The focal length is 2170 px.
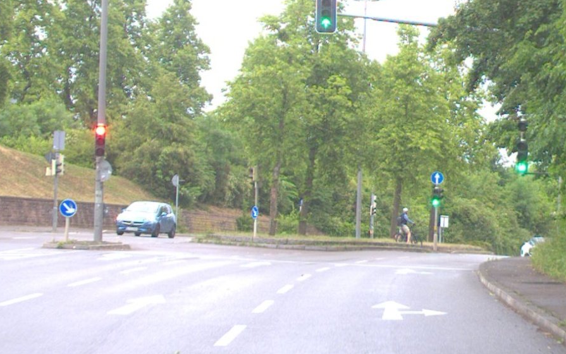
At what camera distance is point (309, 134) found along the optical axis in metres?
78.9

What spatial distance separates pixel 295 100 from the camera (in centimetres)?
7884

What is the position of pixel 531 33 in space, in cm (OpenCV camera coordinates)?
(562, -322, 4887)

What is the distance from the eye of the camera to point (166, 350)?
18926mm

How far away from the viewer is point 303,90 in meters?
78.8

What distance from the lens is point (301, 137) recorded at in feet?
258

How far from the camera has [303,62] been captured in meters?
78.7

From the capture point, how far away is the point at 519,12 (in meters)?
44.7

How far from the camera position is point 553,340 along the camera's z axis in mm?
20532

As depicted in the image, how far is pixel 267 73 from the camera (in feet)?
257
